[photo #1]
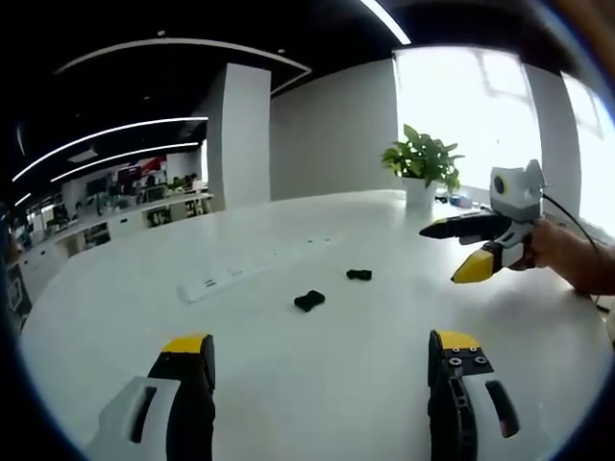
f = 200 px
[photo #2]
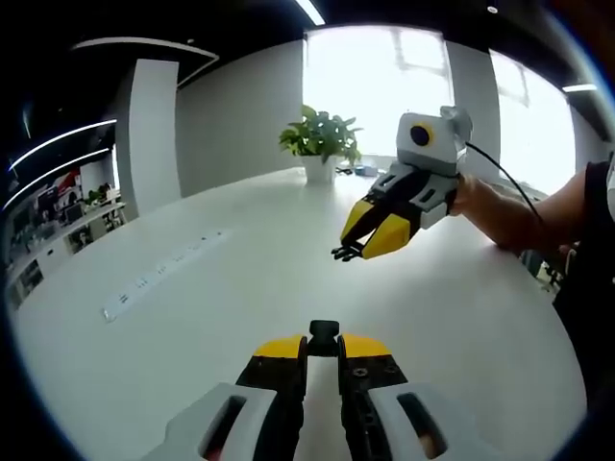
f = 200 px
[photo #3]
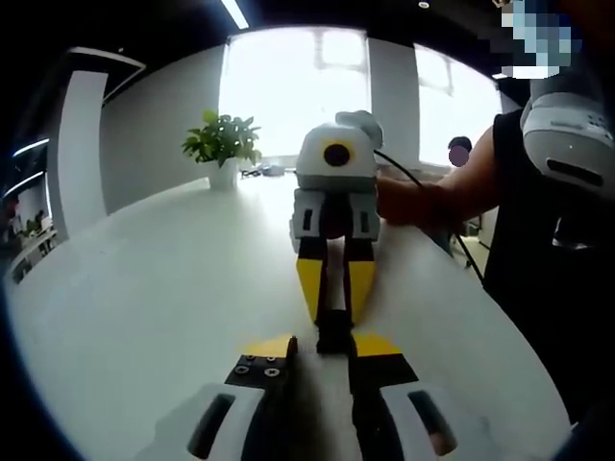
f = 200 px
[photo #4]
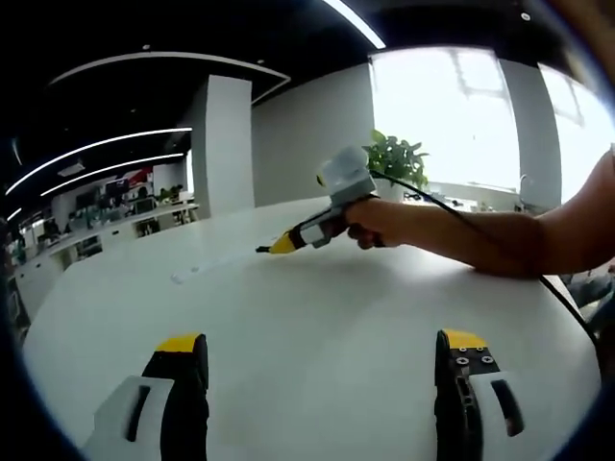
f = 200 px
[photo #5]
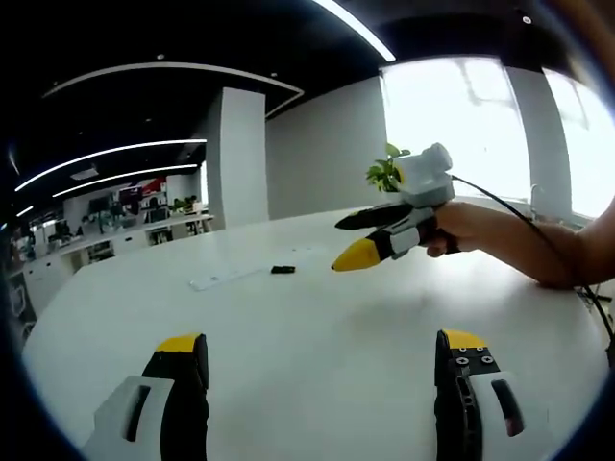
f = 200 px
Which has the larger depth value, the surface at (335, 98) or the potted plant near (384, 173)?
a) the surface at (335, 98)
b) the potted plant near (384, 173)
a) the surface at (335, 98)

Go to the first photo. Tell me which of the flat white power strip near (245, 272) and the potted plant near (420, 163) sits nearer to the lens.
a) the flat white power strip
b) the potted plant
a) the flat white power strip

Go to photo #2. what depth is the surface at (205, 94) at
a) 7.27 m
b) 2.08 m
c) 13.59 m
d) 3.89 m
b) 2.08 m

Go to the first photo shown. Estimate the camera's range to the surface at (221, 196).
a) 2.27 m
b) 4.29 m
a) 2.27 m

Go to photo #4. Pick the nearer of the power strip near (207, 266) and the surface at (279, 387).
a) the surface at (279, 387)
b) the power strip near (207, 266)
a) the surface at (279, 387)

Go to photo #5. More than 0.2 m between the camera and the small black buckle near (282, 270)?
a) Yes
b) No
a) Yes

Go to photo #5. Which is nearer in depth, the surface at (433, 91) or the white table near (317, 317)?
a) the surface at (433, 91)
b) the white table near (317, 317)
b) the white table near (317, 317)

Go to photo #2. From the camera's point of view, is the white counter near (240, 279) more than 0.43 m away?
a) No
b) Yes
a) No

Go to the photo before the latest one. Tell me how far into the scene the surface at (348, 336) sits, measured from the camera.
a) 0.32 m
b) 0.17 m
b) 0.17 m

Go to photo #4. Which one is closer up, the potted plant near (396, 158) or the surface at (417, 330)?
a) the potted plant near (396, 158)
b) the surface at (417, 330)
b) the surface at (417, 330)

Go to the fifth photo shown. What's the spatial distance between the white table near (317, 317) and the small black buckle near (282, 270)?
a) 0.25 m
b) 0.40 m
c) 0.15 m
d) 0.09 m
c) 0.15 m

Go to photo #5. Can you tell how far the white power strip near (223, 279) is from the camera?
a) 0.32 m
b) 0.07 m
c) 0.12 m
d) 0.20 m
a) 0.32 m

